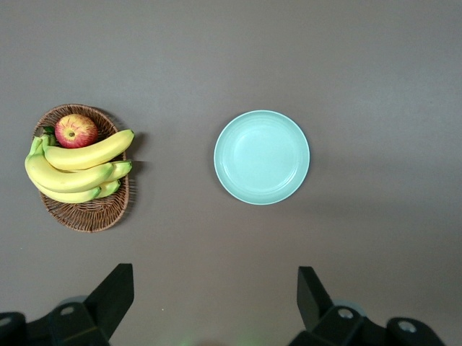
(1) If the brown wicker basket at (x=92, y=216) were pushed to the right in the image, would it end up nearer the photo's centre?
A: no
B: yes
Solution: B
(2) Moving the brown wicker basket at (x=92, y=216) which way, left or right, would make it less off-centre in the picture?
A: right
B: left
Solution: A
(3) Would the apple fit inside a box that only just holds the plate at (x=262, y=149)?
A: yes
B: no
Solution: A
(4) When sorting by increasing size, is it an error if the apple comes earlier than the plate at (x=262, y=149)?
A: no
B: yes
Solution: A
